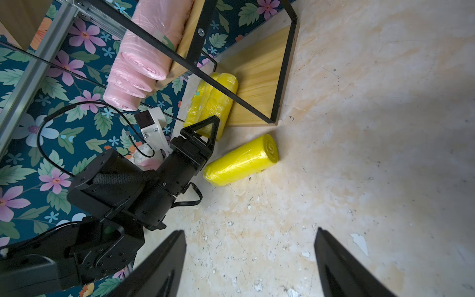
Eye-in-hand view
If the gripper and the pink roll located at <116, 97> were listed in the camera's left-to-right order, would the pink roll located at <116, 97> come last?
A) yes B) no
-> B
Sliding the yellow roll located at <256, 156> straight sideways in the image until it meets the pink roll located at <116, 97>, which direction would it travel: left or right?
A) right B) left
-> B
